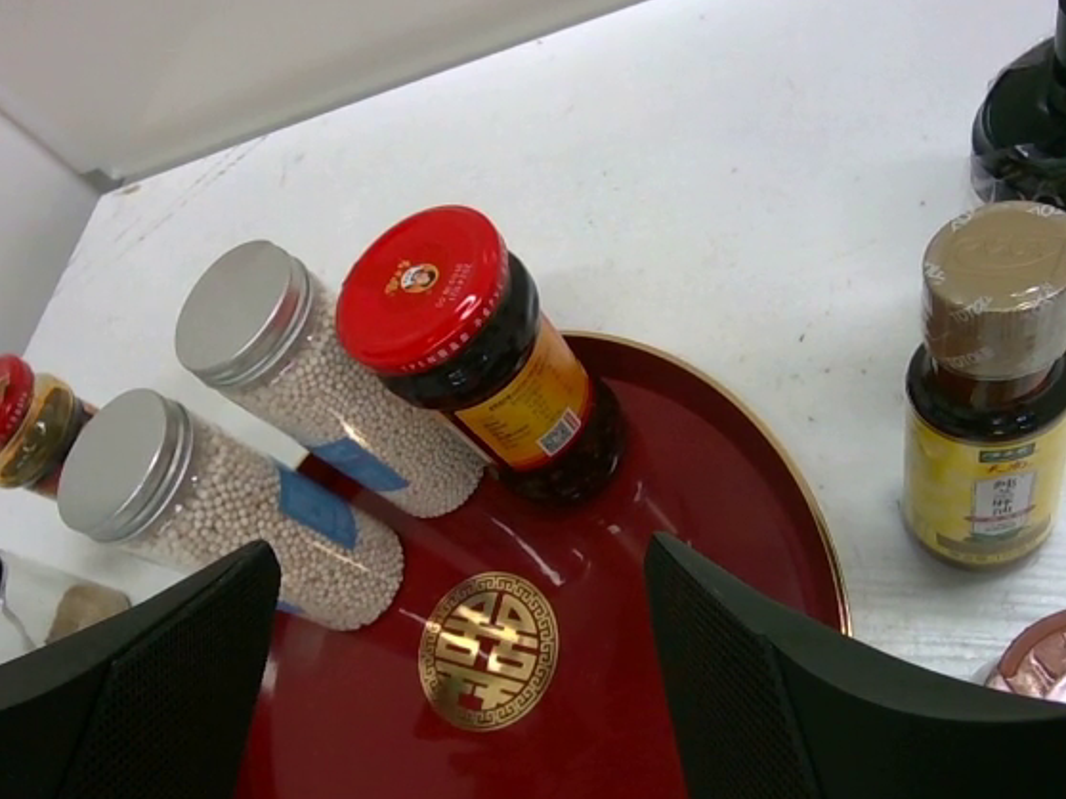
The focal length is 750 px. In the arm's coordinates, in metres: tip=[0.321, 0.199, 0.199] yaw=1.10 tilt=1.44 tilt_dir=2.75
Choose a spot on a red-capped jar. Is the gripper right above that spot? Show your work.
Red-capped jar: pixel (436, 306)
Spot straight below the gripper: (704, 721)
Gap right in the image ≈ -0.031 m
Gap up in the image ≈ 0.107 m
Image right, in the arm's axes = (cos(yaw), sin(yaw)) = (cos(1.10), sin(1.10)) = (0.454, 0.891)
Image up, in the arm's axes = (-sin(yaw), cos(yaw)) = (-0.891, 0.454)
Move = gap right × image right + gap up × image up = -0.031 × (0.454, 0.891) + 0.107 × (-0.891, 0.454) = (-0.109, 0.021) m
New position = tip + move = (0.321, 0.199) + (-0.109, 0.021) = (0.212, 0.220) m
Distance to move = √((-0.109)² + 0.021²) = 0.111 m
Lined up (within 0.02 m)? 0.111 ≥ 0.02, so no
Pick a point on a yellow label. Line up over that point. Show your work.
Yellow label: pixel (530, 421)
Spot straight below the gripper: (704, 721)
Gap right in the image ≈ -0.029 m
Gap up in the image ≈ 0.100 m
Image right, in the arm's axes = (cos(yaw), sin(yaw)) = (cos(1.10), sin(1.10)) = (0.454, 0.891)
Image up, in the arm's axes = (-sin(yaw), cos(yaw)) = (-0.891, 0.454)
Move = gap right × image right + gap up × image up = -0.029 × (0.454, 0.891) + 0.100 × (-0.891, 0.454) = (-0.102, 0.020) m
New position = tip + move = (0.321, 0.199) + (-0.102, 0.020) = (0.219, 0.219) m
Distance to move = √((-0.102)² + 0.020²) = 0.104 m
Lined up already (within 0.02 m)? 0.104 ≥ 0.02, so no
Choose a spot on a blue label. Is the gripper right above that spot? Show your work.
Blue label: pixel (342, 453)
Spot straight below the gripper: (704, 721)
Gap right in the image ≈ -0.114 m
Gap up in the image ≈ 0.107 m
Image right, in the arm's axes = (cos(yaw), sin(yaw)) = (cos(1.10), sin(1.10)) = (0.454, 0.891)
Image up, in the arm's axes = (-sin(yaw), cos(yaw)) = (-0.891, 0.454)
Move = gap right × image right + gap up × image up = -0.114 × (0.454, 0.891) + 0.107 × (-0.891, 0.454) = (-0.147, -0.053) m
New position = tip + move = (0.321, 0.199) + (-0.147, -0.053) = (0.174, 0.146) m
Distance to move = √((-0.147)² + (-0.053)²) = 0.156 m
Lined up (within 0.02 m)? 0.156 ≥ 0.02, so no
